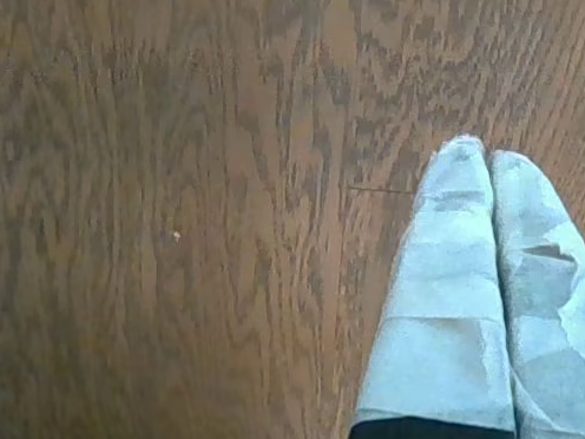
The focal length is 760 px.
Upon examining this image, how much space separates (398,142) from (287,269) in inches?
5.05

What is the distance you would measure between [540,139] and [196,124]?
0.258 m

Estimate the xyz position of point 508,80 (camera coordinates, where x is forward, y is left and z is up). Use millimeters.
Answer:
(548, -162, 103)

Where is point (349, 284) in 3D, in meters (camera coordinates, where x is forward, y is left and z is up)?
(0.581, -0.046, -0.050)

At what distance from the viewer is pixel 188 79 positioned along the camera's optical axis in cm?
58.2

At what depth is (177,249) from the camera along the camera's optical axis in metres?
0.596

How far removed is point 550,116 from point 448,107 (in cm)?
7.7

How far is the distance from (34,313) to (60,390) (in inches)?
2.47

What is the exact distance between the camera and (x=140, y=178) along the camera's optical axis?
59.5 cm

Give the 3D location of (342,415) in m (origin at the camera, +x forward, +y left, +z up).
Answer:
(0.589, -0.041, -0.152)

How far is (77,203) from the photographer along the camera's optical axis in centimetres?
60.4

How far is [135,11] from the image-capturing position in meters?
0.583

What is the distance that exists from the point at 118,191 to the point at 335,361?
20.9cm

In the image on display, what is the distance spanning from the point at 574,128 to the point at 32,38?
0.410m

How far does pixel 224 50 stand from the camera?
1.890 ft

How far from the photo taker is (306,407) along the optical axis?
23.42 inches

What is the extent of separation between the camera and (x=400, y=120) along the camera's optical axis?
56.2 cm

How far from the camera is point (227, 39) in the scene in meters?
0.575
